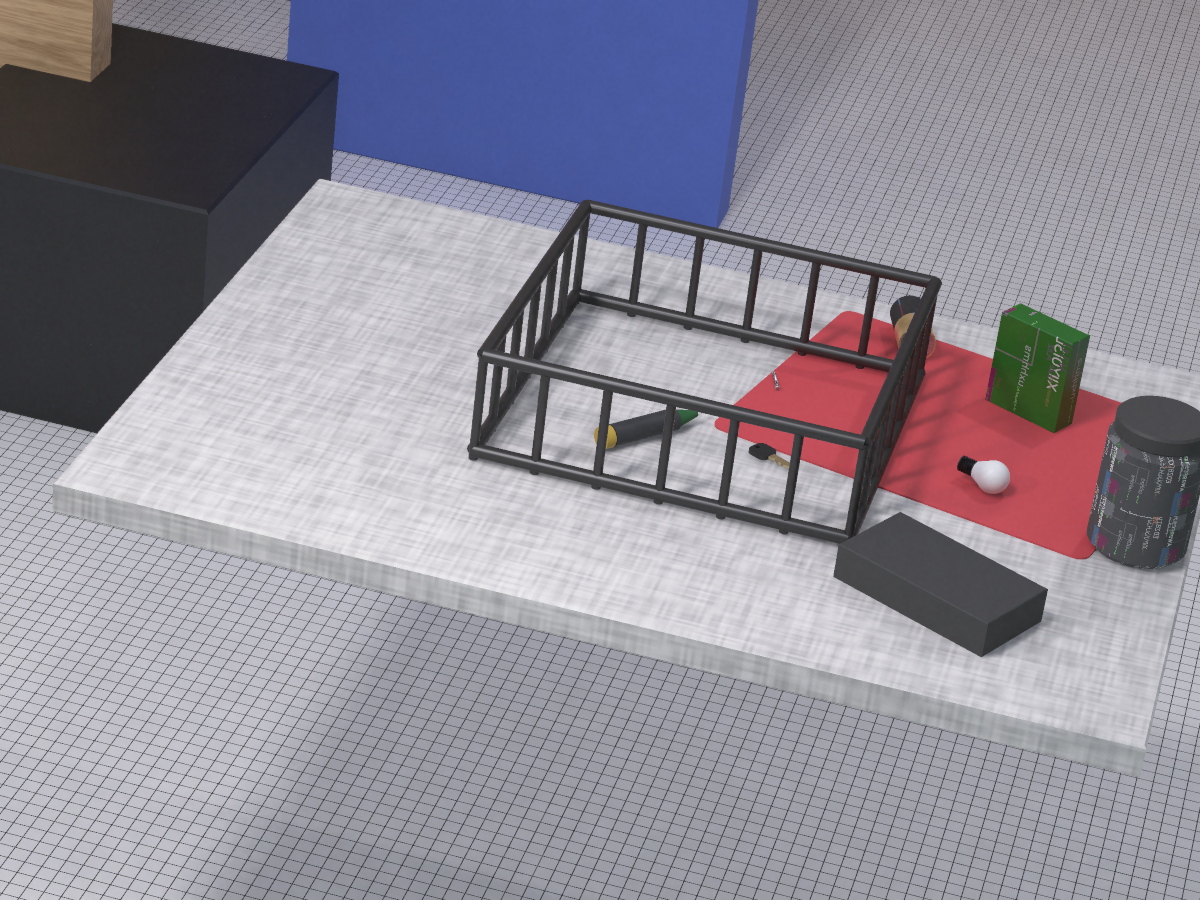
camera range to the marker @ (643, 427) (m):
2.68
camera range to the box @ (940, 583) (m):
2.49
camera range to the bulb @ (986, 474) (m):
2.66
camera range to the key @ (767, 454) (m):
2.68
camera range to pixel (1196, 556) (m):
3.92
